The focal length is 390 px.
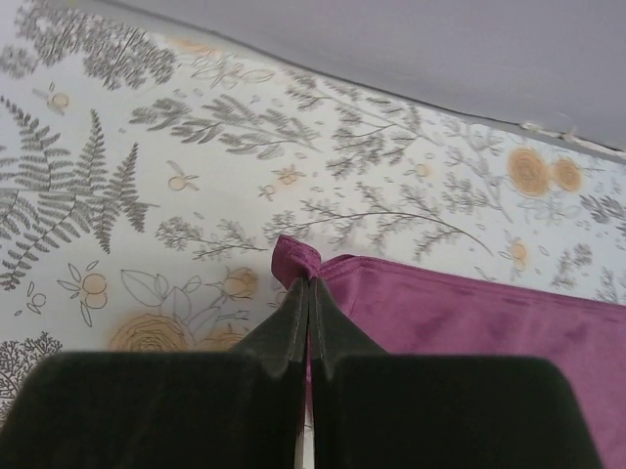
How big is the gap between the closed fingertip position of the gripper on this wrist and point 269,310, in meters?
0.072

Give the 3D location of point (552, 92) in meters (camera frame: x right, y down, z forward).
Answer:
(0.173, -0.106, 0.276)

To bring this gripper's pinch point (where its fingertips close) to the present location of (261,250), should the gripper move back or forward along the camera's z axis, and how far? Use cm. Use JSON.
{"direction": "forward", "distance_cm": 7.0}

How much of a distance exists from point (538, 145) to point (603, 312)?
0.453 feet

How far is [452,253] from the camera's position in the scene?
25.9 centimetres

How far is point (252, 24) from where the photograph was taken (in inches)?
9.39

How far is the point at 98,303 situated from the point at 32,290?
2.9 cm

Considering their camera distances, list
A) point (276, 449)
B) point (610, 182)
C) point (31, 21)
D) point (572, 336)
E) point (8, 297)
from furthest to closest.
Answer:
point (610, 182)
point (572, 336)
point (31, 21)
point (8, 297)
point (276, 449)

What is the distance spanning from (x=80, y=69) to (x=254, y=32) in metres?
0.104

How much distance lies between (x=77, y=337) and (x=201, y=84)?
15.4 cm

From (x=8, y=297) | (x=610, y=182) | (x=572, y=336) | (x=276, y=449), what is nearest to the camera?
(x=276, y=449)

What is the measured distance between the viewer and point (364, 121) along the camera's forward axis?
25.8cm

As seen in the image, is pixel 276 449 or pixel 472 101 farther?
pixel 472 101

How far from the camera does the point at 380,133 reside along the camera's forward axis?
0.260 meters

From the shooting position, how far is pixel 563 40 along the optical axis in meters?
0.230

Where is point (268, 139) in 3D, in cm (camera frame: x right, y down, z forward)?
(-2.7, -6.1, 23.5)

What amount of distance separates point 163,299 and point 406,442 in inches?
7.49

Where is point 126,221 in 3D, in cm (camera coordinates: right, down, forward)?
(-9.8, -0.9, 20.1)

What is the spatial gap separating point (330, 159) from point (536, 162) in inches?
6.89

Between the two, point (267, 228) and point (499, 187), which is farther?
point (499, 187)

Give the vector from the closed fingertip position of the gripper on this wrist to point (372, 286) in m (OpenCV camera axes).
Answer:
(0.037, 0.010, 0.083)

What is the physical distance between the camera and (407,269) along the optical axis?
24.4 cm

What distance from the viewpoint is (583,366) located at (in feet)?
0.896

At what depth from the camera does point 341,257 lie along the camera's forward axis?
233mm

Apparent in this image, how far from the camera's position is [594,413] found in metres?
0.268

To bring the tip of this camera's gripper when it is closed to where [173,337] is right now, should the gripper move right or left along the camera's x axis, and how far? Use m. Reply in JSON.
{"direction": "left", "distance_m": 0.070}
